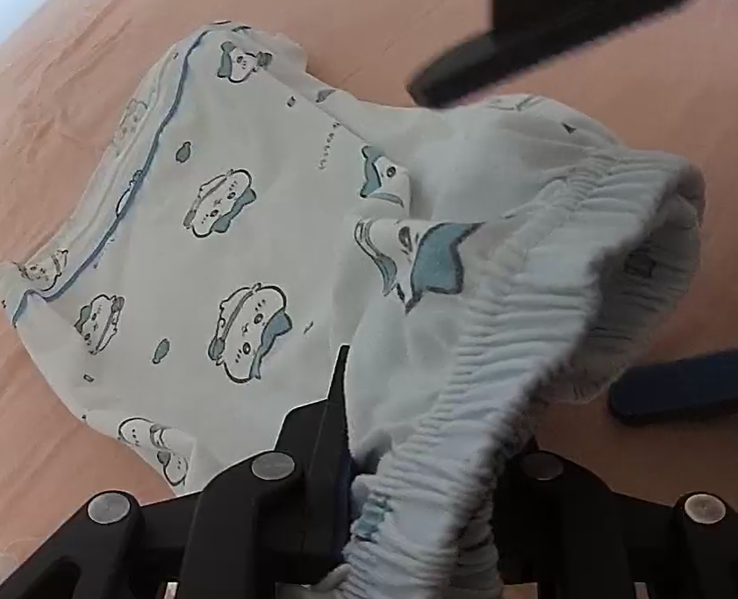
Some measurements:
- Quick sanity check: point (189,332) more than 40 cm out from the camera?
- Nope
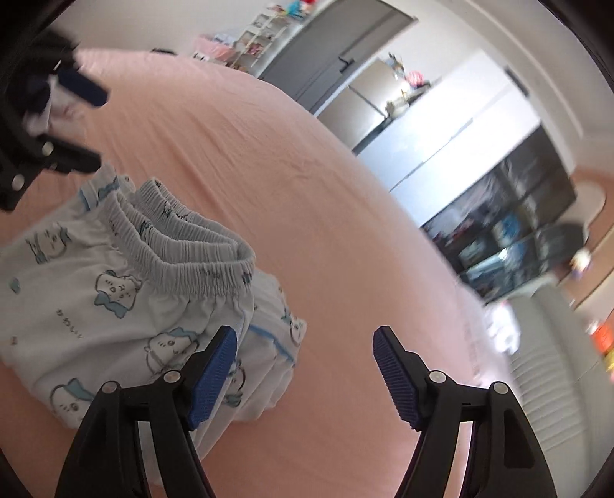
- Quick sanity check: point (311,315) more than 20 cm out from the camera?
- Yep
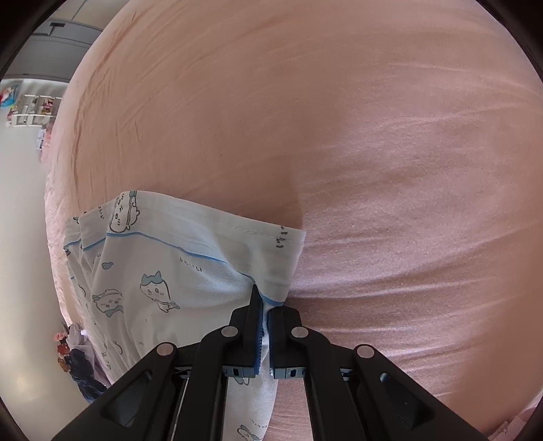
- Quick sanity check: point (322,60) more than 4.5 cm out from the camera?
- Yep
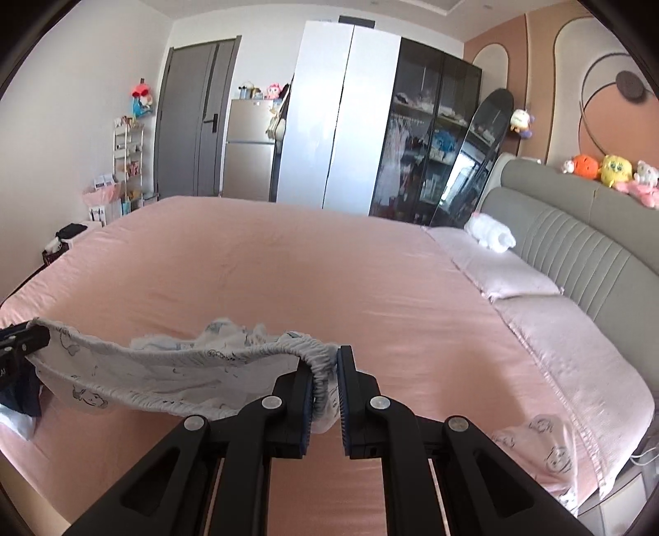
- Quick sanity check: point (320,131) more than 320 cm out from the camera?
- Nope
